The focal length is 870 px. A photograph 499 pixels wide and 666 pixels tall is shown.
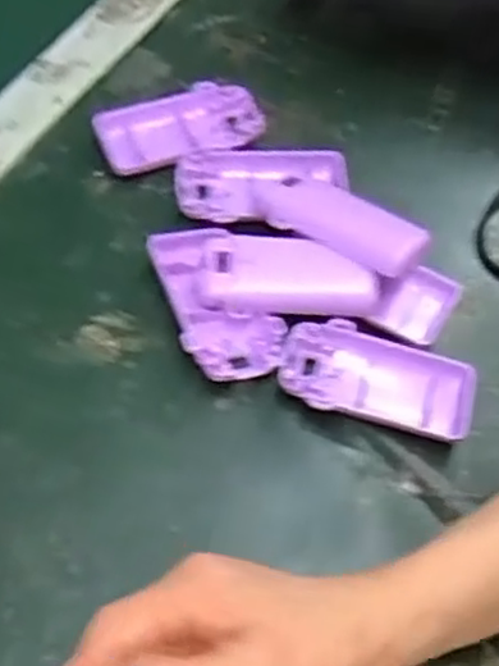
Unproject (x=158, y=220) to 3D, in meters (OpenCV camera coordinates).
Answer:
(-0.052, -0.063, 0.495)

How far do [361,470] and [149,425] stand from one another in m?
0.106

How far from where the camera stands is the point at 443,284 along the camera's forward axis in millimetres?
471

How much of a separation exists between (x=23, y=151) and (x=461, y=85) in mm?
283

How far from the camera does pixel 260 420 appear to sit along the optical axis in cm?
42.7

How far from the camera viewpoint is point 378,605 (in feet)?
1.016

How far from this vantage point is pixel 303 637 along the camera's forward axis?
0.293 meters

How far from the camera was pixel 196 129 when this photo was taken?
0.537m

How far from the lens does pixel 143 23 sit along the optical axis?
597mm

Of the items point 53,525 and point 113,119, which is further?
point 113,119

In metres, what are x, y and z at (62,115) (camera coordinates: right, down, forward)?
(-0.115, -0.133, 0.538)

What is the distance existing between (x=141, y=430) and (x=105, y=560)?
0.224ft

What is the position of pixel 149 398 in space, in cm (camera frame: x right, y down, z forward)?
(-5.0, 3.3, 43.2)

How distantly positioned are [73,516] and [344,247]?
0.196 m

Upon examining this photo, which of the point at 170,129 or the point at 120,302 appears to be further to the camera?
the point at 170,129

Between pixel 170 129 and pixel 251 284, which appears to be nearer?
pixel 251 284

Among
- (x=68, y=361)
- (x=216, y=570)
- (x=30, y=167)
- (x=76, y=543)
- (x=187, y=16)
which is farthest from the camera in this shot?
(x=187, y=16)

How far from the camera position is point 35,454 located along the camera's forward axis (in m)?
0.405

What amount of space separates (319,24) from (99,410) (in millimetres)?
329

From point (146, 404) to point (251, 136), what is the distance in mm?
193

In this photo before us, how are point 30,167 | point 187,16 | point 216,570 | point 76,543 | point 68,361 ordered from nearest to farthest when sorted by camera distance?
point 216,570, point 76,543, point 68,361, point 30,167, point 187,16

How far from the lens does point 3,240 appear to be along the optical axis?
48.3 centimetres

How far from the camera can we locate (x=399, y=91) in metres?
0.579
